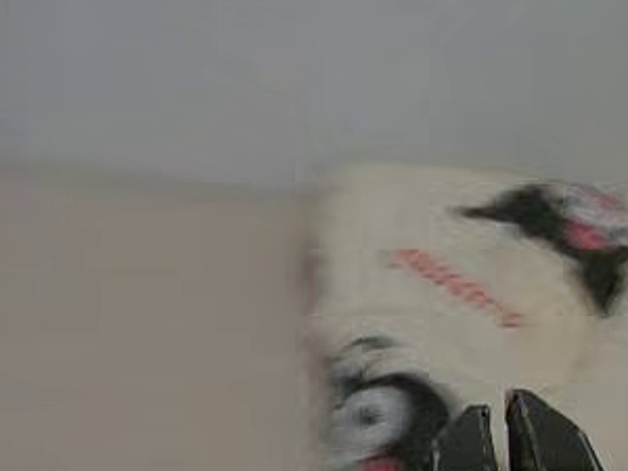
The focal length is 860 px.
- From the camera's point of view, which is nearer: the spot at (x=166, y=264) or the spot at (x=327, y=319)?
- the spot at (x=327, y=319)
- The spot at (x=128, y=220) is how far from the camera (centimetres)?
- 90cm
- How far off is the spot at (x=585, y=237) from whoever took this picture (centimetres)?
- 84cm
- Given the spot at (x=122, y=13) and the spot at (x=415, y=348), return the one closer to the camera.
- the spot at (x=415, y=348)
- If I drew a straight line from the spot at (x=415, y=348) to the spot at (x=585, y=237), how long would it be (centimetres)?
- 28cm
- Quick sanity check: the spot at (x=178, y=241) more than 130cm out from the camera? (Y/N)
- N
